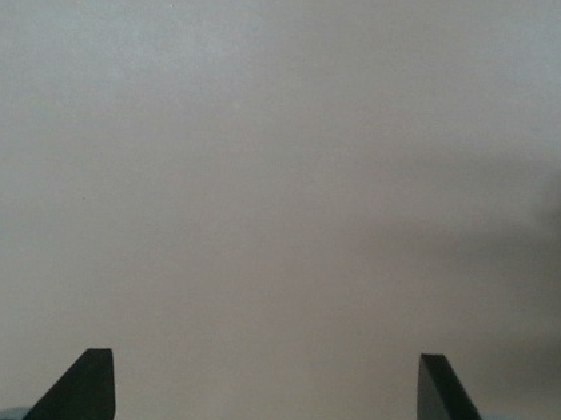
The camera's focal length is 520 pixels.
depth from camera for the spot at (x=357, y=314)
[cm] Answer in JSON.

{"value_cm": 65.2}

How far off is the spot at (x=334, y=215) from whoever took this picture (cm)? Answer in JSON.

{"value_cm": 62.8}

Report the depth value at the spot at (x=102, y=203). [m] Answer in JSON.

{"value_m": 0.647}

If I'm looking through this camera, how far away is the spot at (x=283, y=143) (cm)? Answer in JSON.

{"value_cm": 61.4}

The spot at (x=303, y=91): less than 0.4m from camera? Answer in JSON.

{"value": false}

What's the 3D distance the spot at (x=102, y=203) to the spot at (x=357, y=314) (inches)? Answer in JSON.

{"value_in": 13.6}

